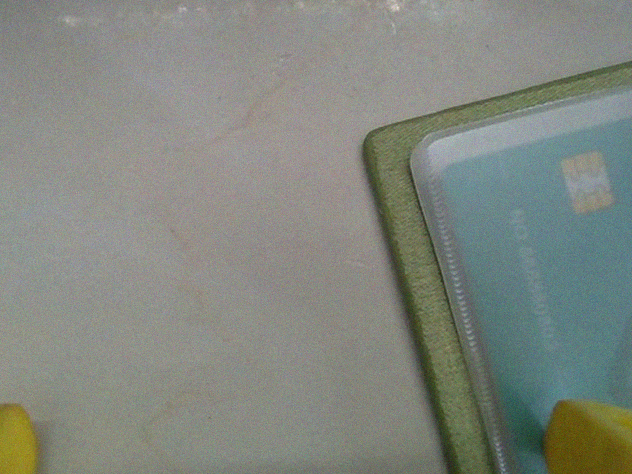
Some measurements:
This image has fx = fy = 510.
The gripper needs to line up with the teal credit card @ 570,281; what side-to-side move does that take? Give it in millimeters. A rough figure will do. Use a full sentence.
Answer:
To be in line with the teal credit card @ 570,281, the fingertips should slide 58 mm to the right.
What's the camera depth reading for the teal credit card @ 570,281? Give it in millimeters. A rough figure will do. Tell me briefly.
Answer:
The depth of the teal credit card @ 570,281 is 103 mm.
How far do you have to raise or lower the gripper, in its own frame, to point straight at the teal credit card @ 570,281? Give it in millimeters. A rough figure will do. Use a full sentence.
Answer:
Looking through the wrist camera, the vertical separation between the gripper's forward line and the teal credit card @ 570,281 is 20 mm up.
